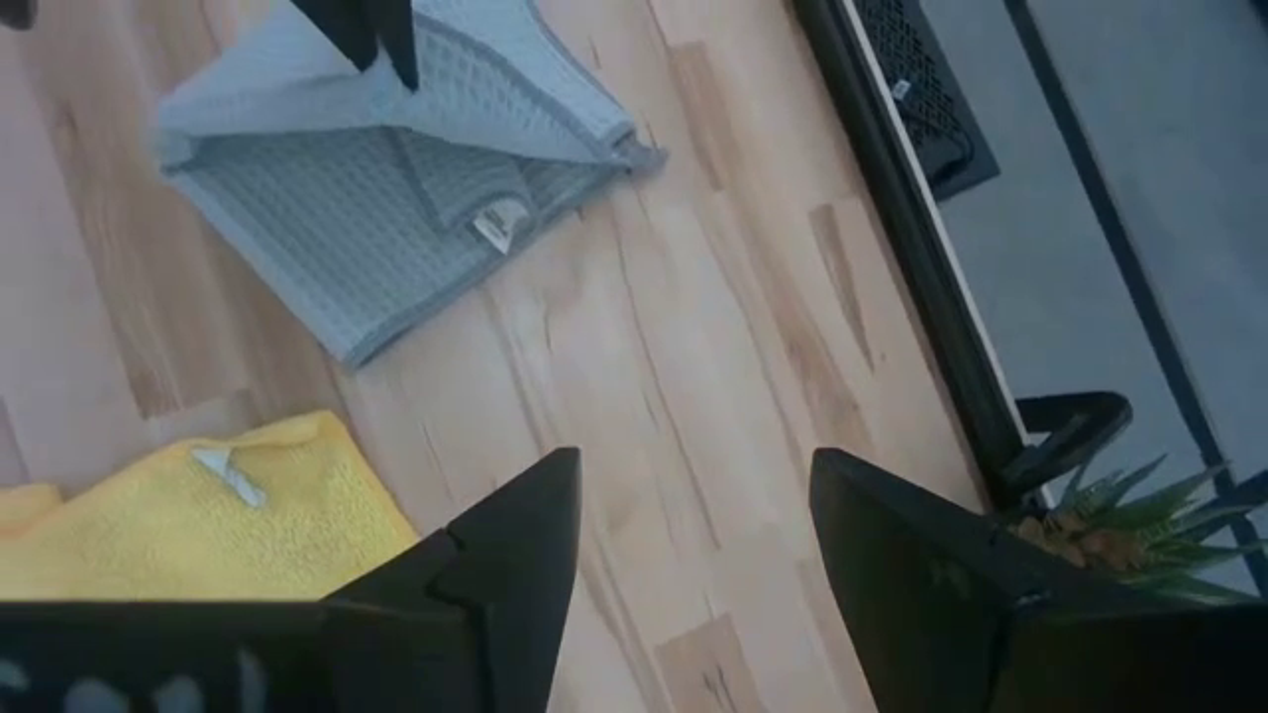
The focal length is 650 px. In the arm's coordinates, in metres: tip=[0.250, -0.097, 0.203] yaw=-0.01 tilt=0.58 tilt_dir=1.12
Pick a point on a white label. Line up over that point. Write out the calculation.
White label: at (500, 216)
Spot straight below the gripper: (538, 466)
Gap right in the picture ~ -0.023 m
Gap up in the picture ~ 0.128 m
Picture right, in the arm's axes = (cos(yaw), sin(yaw)) = (cos(-0.01), sin(-0.01)) = (1.000, -0.010)
Picture up, in the arm's axes = (-sin(yaw), cos(yaw)) = (0.010, 1.000)
Move = gap right * picture right + gap up * picture up = -0.023 * (1.000, -0.010) + 0.128 * (0.010, 1.000) = (-0.022, 0.128) m
New position = tip + move = (0.250, -0.097) + (-0.022, 0.128) = (0.228, 0.031) m
Distance to move = sqrt((-0.022)**2 + 0.128**2) = 0.130 m
Lined up already (within 0.02 m)? 0.130 >= 0.02, so no
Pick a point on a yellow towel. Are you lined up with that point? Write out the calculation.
Yellow towel: at (161, 535)
Spot straight below the gripper: (538, 466)
Gap right in the picture ~ -0.160 m
Gap up in the picture ~ -0.030 m
Picture right, in the arm's axes = (cos(yaw), sin(yaw)) = (cos(-0.01), sin(-0.01)) = (1.000, -0.010)
Picture up, in the arm's axes = (-sin(yaw), cos(yaw)) = (0.010, 1.000)
Move = gap right * picture right + gap up * picture up = -0.160 * (1.000, -0.010) + (-0.030) * (0.010, 1.000) = (-0.160, -0.028) m
New position = tip + move = (0.250, -0.097) + (-0.160, -0.028) = (0.090, -0.125) m
Distance to move = sqrt((-0.160)**2 + (-0.028)**2) = 0.162 m
Lined up (within 0.02 m)? 0.162 >= 0.02, so no
